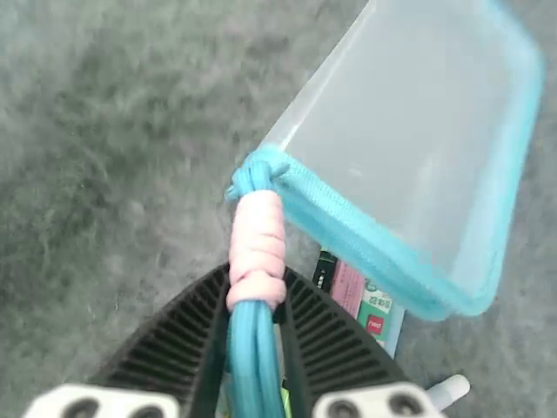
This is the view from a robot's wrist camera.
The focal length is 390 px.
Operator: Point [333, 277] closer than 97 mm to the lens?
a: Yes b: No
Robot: b
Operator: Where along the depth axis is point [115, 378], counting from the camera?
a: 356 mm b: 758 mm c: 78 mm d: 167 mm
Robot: c
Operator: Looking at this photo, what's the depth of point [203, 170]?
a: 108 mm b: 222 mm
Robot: b
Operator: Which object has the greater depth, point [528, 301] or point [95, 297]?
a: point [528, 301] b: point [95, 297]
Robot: a
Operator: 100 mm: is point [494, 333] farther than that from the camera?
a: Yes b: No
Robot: a
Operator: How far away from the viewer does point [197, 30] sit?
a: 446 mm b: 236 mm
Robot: b
